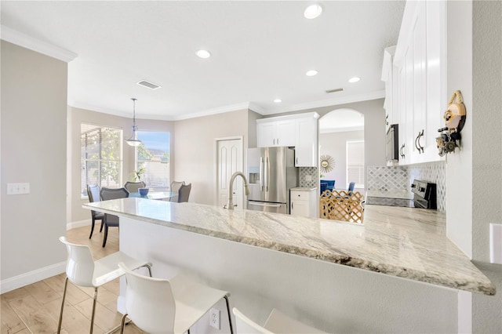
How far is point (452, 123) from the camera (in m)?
0.674
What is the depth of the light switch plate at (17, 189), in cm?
216.8
